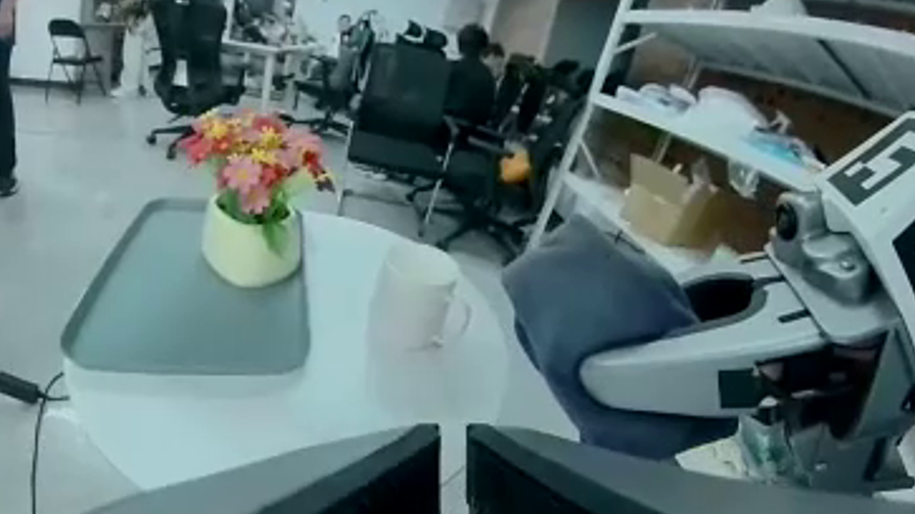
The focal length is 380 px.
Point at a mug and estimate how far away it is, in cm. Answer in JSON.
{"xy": [417, 291], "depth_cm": 36.3}
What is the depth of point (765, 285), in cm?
14.8
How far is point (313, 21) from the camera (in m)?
4.432
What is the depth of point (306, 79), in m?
3.160
